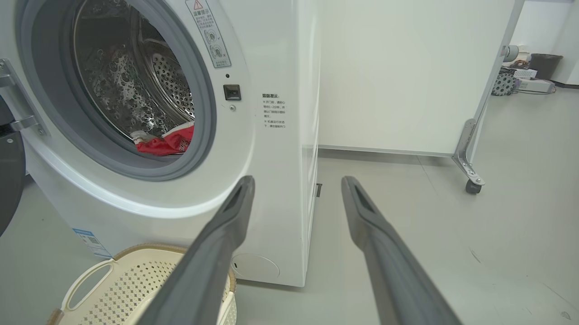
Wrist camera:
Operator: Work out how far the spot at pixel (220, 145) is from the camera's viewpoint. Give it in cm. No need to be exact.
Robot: 35
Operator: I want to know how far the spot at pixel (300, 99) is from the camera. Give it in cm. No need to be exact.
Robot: 28
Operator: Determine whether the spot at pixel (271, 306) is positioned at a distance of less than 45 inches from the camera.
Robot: yes
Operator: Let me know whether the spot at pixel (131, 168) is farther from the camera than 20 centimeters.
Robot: yes
